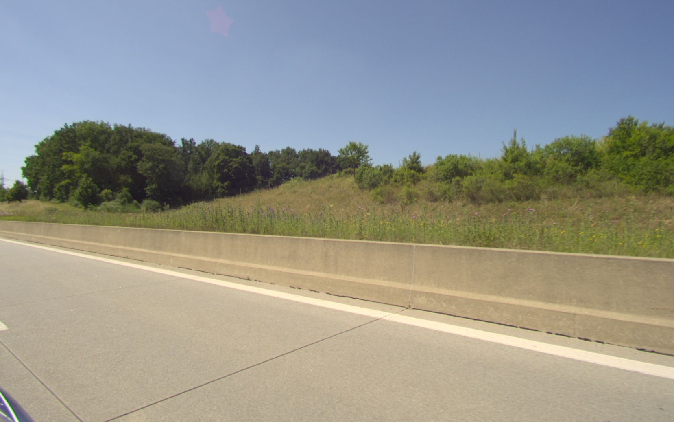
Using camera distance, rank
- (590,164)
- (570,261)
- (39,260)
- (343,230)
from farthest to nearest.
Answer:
(590,164) → (39,260) → (343,230) → (570,261)

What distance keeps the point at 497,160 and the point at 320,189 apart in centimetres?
2239

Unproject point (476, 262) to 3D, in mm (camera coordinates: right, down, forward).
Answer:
(1884, 676, 5540)

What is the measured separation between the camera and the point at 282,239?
810 centimetres

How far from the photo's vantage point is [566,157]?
32.8m

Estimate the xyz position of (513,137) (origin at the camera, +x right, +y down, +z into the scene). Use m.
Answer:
(16.53, -6.68, 38.31)

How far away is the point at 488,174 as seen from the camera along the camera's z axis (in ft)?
123

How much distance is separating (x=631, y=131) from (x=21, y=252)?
126ft

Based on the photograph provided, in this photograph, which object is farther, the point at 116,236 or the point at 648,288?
the point at 116,236

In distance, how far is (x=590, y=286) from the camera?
4.65 m

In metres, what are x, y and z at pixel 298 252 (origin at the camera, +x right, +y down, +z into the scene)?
(-0.72, 0.76, 7.68)

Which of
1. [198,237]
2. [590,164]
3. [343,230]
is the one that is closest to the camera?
[343,230]

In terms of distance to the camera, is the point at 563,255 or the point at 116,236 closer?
the point at 563,255

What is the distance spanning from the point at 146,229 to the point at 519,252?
10.8m

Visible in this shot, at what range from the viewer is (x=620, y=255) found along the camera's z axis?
456cm

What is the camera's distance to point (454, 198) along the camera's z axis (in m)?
35.9

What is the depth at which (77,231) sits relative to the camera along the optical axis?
15.8m

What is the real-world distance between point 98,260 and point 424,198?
99.8 feet

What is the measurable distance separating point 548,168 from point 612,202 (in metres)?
6.16

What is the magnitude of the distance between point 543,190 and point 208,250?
96.6ft

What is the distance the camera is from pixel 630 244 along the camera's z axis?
228 inches

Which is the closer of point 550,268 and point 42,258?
point 550,268

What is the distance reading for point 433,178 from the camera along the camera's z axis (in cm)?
4199
